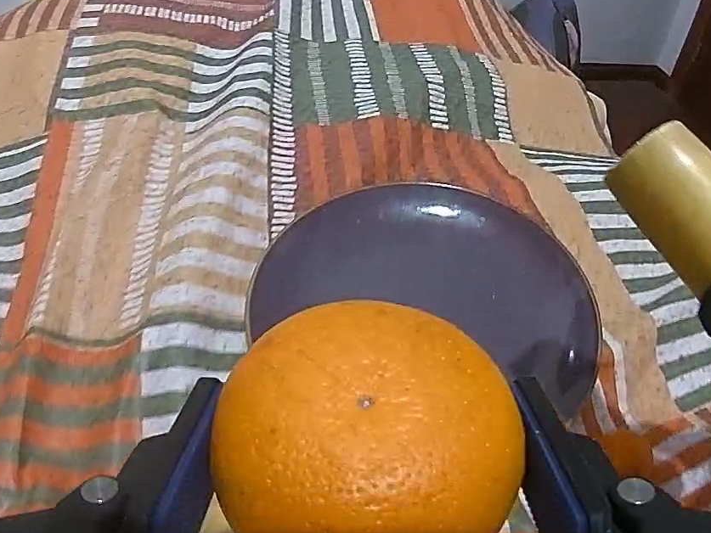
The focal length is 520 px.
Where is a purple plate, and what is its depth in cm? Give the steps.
Position in the image: (446, 251)
Opposite edges: (274, 244), (599, 324)
Span in pixels = √((599 − 274)² + (324 − 244)²) = 335 px
Physical span ≈ 19.3 cm
Distance = focal length × physical span ÷ span in pixels = 520 × 19.3 ÷ 335 = 30.0 cm
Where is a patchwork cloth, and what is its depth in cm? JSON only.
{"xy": [78, 213], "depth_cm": 30.3}
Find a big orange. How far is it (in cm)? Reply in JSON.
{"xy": [366, 431], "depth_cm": 8.2}
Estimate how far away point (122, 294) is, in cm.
28.3
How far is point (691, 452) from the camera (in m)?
0.229
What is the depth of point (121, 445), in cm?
21.9
